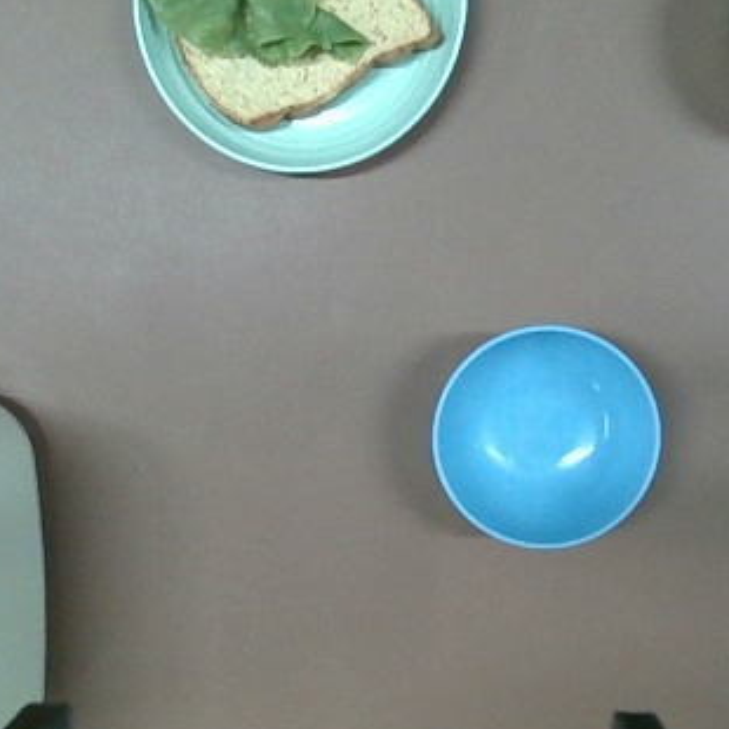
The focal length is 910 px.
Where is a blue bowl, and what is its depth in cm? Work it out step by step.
Position in the image: (546, 417)
Edge pixels: (433, 437), (659, 437)
Size in the image = 659 − 433 = 226 px
Real size ≈ 13.7 cm
Distance = focal length × real size ÷ size in the image = 910 × 13.7 ÷ 226 = 55.2 cm
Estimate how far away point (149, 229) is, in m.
0.587
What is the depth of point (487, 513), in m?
0.568
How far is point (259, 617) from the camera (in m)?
0.627
